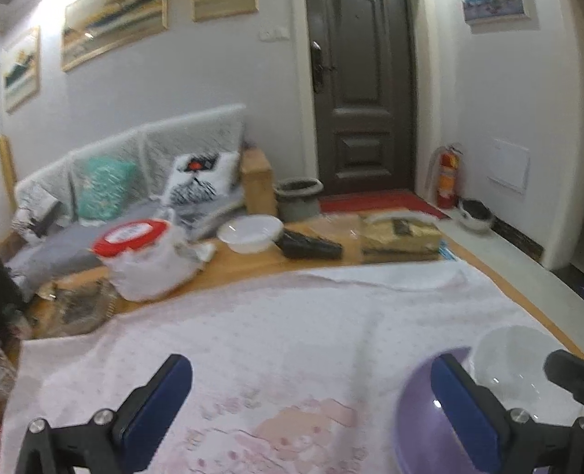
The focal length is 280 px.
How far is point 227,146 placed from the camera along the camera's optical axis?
1580 millimetres

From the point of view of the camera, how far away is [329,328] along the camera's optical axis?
1.237 ft

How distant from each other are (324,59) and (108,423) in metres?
2.19

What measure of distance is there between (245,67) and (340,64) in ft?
2.35

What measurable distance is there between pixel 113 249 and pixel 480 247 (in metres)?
1.73

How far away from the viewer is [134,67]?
1357 mm

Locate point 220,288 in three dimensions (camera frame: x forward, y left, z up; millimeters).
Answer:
(480, 126, -88)

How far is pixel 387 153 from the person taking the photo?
2143 millimetres

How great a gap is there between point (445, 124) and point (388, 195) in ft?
2.55

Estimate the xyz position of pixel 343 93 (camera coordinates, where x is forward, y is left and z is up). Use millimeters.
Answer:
(1889, -356, 1082)

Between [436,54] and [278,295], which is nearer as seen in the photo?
[278,295]

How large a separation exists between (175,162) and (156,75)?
0.63 meters

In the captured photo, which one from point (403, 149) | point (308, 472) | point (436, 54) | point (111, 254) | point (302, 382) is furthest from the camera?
point (403, 149)

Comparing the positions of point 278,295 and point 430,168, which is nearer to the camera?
point 278,295

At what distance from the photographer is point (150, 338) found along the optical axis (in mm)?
389

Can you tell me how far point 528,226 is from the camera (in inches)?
49.80

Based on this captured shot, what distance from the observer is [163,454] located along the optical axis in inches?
8.50

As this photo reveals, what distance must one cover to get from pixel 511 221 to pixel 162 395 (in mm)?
1963

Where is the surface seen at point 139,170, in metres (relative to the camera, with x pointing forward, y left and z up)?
(1.512, 0.926, 0.430)

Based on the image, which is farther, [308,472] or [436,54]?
[436,54]

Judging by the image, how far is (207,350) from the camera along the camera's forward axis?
1.182 ft

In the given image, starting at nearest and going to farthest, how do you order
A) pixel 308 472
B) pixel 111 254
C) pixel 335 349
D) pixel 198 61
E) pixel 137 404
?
1. pixel 137 404
2. pixel 308 472
3. pixel 335 349
4. pixel 111 254
5. pixel 198 61

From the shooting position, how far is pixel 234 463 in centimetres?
21.0
